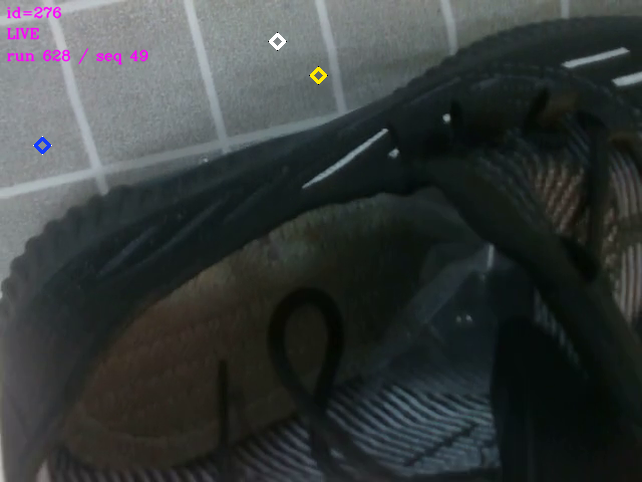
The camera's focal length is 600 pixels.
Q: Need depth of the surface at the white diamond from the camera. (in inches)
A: 7.3 inches.
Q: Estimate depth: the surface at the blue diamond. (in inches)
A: 7.1 inches.
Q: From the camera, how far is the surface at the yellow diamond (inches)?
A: 7.4 inches.
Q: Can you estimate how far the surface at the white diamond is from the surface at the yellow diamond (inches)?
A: 0.6 inches.
